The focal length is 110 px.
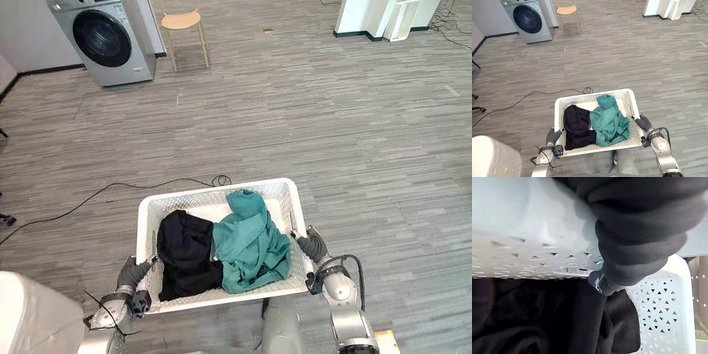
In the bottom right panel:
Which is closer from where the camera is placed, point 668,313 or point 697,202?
point 697,202

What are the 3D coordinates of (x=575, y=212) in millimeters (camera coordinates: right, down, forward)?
(-9, -27, 54)

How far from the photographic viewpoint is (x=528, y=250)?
0.217 feet

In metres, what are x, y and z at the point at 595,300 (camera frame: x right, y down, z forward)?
(0.003, 0.038, 0.135)

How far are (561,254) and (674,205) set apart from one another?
6.4 cm

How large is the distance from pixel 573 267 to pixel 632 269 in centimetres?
5.5

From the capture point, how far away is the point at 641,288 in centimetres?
21.3

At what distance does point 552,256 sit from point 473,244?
3.9cm

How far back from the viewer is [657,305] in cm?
19.6

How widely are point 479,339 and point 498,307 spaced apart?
0.040 m

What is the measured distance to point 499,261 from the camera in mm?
84

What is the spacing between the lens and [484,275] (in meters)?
0.126

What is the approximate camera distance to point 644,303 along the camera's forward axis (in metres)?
0.210

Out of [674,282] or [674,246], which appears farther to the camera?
[674,282]

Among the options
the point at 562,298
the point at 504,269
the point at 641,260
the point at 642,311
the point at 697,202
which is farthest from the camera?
the point at 642,311

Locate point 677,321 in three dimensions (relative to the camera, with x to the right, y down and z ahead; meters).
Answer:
(0.133, 0.083, 0.176)

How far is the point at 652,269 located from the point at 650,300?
0.520 ft

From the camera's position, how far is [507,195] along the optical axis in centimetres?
3.8

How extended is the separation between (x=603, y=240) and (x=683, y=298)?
0.181 metres

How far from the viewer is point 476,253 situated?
0.065 metres

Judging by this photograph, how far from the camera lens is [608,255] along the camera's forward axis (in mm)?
72

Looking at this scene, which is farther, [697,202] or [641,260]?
[641,260]

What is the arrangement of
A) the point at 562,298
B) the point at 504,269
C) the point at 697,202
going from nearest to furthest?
the point at 697,202 < the point at 504,269 < the point at 562,298
